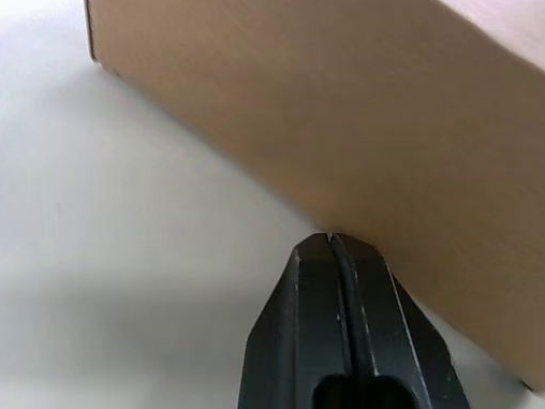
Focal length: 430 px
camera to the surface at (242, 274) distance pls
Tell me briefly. The distance from the camera to the surface at (242, 274) is 0.094 m.
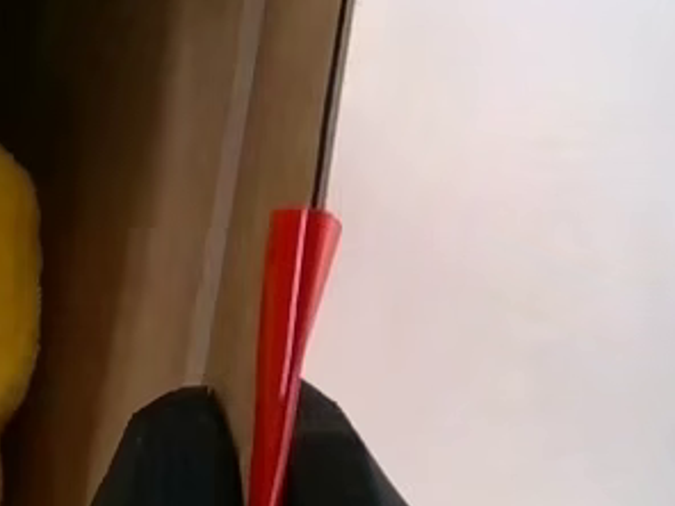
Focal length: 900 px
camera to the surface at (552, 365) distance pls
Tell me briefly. The distance from the camera to the surface at (552, 365) is 0.192 m.
